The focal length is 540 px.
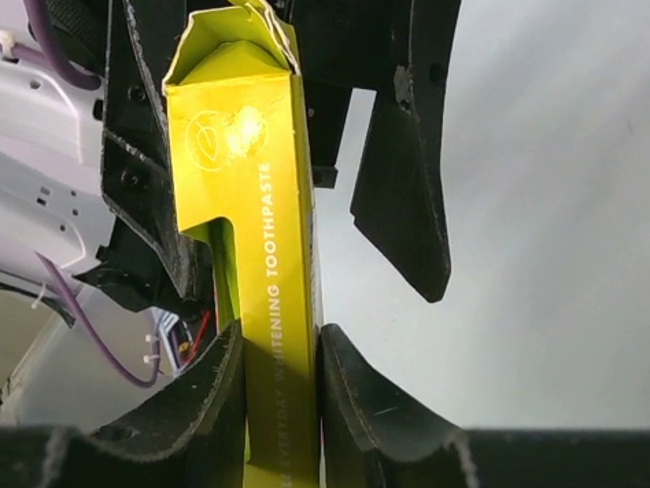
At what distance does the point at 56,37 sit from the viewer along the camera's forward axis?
24.8 cm

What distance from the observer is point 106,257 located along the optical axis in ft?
1.50

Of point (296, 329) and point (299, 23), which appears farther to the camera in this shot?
point (299, 23)

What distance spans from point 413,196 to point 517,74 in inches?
11.63

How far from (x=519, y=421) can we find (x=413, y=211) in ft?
0.65

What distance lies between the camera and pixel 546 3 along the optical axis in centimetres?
43.8

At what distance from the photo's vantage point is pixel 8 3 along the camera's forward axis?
2.022 feet

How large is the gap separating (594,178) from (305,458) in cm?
29.9

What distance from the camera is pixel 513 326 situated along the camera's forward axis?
34.5 centimetres

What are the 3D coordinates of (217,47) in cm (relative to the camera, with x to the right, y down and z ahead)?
(-2.7, -4.8, 13.2)

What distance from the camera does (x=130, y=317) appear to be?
70.0cm

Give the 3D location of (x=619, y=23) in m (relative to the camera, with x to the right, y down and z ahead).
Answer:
(0.201, -0.151, 0.386)

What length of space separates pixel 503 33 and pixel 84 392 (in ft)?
2.14

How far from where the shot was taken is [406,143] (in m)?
0.19

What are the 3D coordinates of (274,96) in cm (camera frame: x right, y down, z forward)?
(-1.1, -3.2, 11.8)

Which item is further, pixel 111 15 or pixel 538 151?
pixel 538 151

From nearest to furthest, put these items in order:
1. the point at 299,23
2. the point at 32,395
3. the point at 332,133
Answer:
the point at 299,23, the point at 332,133, the point at 32,395

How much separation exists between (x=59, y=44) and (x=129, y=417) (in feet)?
0.77

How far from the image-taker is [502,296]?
359mm

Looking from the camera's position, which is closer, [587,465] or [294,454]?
[587,465]

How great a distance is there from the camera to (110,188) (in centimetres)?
17.9

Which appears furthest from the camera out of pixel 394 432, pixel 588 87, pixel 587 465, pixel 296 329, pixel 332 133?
pixel 588 87

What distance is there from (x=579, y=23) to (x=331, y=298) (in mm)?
281
